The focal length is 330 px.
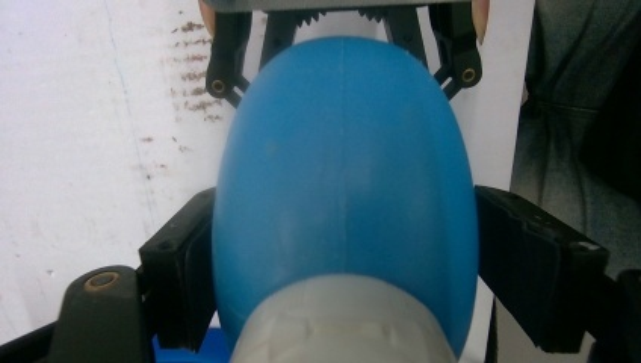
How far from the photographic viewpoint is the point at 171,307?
72 mm

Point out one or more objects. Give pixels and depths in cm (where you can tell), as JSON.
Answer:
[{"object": "pale grey cap", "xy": [340, 321]}, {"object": "bottle", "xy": [343, 188], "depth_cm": 6.7}]

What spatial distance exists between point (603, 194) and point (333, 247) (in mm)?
417

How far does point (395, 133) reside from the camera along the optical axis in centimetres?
7.0

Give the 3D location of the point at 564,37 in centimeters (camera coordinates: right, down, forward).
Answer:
(24.5, -14.6, 32.7)

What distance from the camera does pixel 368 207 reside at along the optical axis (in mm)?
66

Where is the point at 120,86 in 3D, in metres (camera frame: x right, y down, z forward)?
(-0.156, -0.074, 0.253)

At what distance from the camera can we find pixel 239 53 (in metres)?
0.13

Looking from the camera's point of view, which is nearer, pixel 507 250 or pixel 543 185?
pixel 507 250

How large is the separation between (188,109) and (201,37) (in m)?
0.06

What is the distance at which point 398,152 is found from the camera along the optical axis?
6.9 centimetres

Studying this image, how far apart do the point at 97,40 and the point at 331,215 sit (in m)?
0.27

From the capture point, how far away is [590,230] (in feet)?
1.19

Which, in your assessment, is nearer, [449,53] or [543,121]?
[449,53]

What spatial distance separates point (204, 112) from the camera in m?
0.26

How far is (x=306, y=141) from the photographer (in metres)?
0.07

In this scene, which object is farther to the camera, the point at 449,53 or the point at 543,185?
the point at 543,185

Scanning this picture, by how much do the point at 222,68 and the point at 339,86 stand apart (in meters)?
0.07
